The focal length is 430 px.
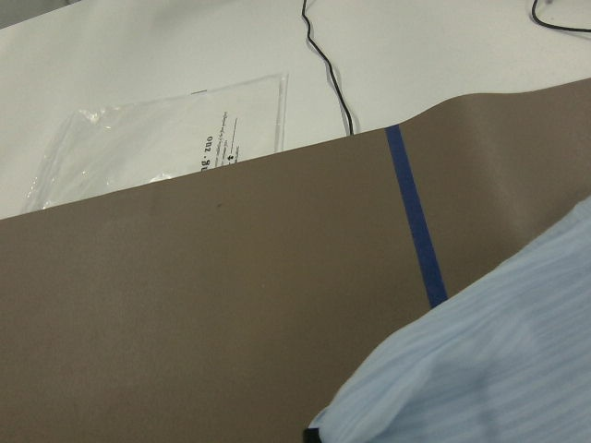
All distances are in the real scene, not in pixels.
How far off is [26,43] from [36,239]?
27.75 inches

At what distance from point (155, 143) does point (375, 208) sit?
37.0 centimetres

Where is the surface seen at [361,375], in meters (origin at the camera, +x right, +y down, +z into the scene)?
(0.027, 0.063, 0.180)

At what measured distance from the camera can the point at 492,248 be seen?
0.24m

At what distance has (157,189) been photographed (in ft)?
1.14

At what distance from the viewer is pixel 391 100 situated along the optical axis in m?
0.48

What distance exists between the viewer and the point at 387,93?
0.49 m

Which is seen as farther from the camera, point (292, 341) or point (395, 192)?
point (395, 192)

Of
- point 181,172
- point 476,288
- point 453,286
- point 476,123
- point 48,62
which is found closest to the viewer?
point 476,288

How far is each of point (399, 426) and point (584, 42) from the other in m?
0.47

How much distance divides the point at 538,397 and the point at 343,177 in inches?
6.80

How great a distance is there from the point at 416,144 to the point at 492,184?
0.06 meters

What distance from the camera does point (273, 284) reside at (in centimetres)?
26.8

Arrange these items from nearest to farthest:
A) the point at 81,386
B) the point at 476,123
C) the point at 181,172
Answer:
the point at 81,386 → the point at 476,123 → the point at 181,172

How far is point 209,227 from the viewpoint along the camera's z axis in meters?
0.31

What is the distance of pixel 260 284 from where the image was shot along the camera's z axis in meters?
0.27

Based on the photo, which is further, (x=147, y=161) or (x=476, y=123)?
(x=147, y=161)

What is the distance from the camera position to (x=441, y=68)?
0.49 m

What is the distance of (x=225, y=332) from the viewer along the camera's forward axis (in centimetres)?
25.9

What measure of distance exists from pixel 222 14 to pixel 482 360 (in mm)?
677

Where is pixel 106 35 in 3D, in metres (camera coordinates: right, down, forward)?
(-0.341, -0.340, 0.772)

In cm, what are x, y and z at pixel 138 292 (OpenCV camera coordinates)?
(-10.8, 4.7, 29.4)
